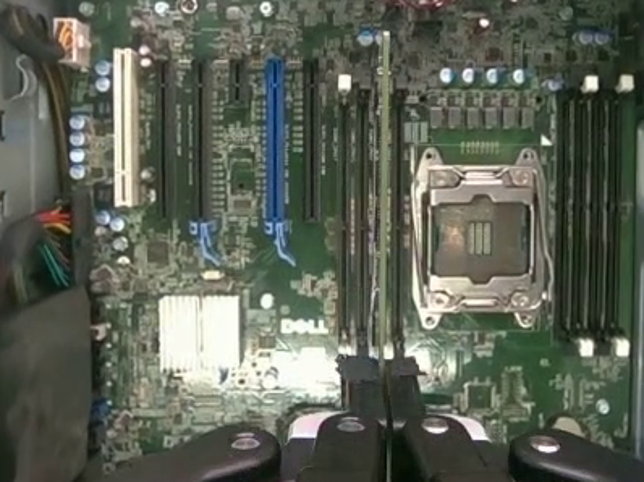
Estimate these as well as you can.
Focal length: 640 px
distance from camera to the finned silver heat sink = 36 cm
the finned silver heat sink breadth = 4 cm
